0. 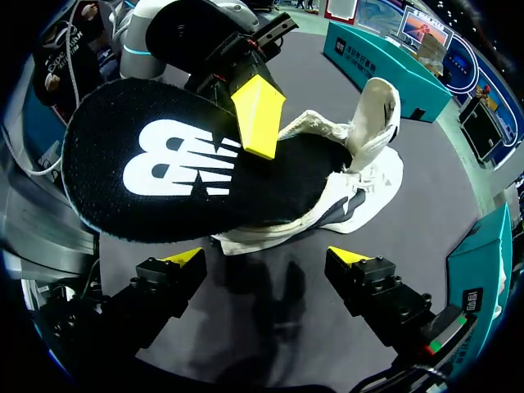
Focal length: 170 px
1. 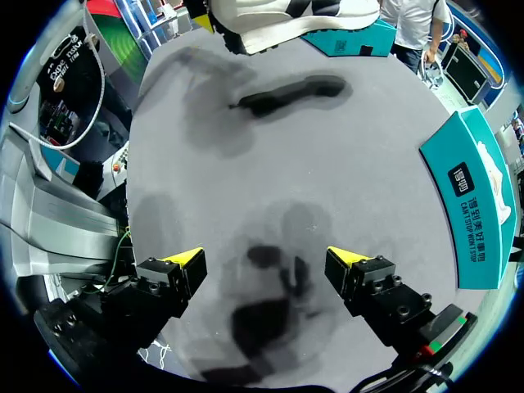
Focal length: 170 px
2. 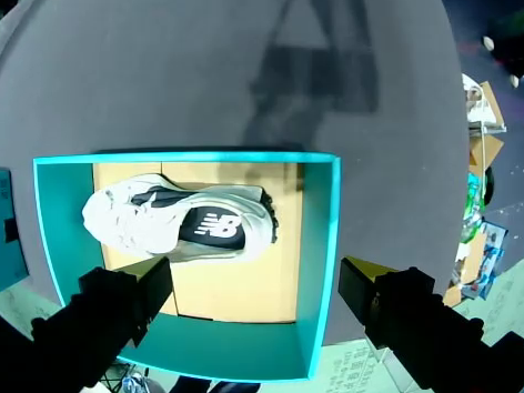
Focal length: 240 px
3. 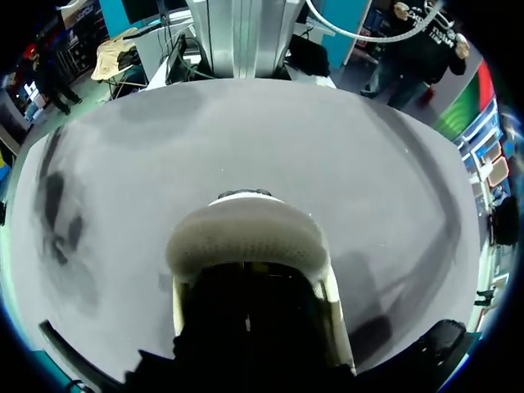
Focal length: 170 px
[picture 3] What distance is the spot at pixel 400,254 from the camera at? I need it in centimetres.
15.0
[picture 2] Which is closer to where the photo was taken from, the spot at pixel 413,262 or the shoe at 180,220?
shoe at 180,220
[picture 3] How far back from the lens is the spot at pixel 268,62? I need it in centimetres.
48.0
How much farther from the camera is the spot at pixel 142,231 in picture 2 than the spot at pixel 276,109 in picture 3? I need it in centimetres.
4.0
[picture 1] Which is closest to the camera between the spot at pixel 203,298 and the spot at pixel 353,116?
spot at pixel 203,298
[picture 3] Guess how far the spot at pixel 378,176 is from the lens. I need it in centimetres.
18.4
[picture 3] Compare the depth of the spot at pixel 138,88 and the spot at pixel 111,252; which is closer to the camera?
spot at pixel 111,252
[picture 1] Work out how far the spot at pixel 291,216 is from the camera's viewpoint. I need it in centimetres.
25.0
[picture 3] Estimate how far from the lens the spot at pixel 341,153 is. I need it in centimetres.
18.9
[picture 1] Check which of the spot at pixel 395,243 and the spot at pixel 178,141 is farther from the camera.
spot at pixel 178,141
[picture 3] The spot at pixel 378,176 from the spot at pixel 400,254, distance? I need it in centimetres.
10.4
